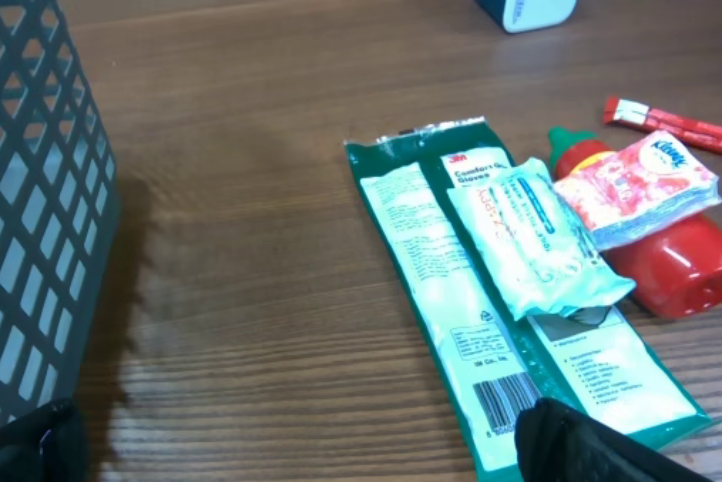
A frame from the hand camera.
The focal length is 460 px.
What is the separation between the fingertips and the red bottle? 0.289 m
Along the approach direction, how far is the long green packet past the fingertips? 0.156 m
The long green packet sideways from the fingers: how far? Right 0.167 m
